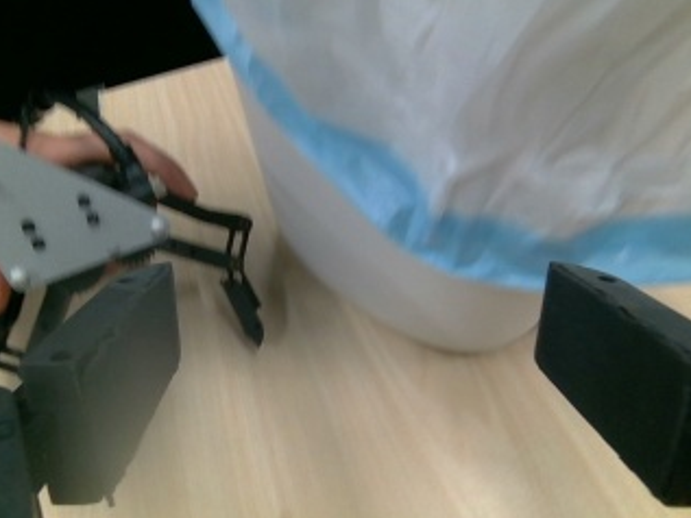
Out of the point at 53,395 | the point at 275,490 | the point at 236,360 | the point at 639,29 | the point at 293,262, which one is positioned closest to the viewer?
the point at 53,395

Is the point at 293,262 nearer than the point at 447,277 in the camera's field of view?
No

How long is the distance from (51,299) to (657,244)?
24.3 centimetres

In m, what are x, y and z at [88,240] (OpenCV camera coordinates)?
(-0.102, -0.007, 0.181)

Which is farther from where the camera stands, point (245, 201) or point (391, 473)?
point (245, 201)

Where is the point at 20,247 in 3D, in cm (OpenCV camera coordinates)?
(-12.3, -0.5, 17.1)

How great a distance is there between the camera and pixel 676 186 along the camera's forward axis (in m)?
0.129

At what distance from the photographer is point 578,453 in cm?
23.1

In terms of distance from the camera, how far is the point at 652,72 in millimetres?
110

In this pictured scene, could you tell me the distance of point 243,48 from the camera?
0.149 metres

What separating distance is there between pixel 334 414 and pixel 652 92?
0.637ft

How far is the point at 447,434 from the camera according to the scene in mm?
238

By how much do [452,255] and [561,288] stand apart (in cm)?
6.7

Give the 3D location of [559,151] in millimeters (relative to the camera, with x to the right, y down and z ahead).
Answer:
(55, -28, 125)

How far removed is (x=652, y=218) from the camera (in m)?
0.137

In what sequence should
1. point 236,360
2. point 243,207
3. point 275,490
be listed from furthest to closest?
point 243,207
point 236,360
point 275,490

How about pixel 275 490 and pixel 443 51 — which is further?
pixel 275 490

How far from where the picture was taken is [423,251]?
0.503 feet

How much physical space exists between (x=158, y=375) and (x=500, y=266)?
111 mm

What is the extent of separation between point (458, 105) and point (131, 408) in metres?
0.096

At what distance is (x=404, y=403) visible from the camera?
0.813 feet

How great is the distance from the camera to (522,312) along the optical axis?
22.7 centimetres

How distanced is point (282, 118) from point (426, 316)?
128 mm
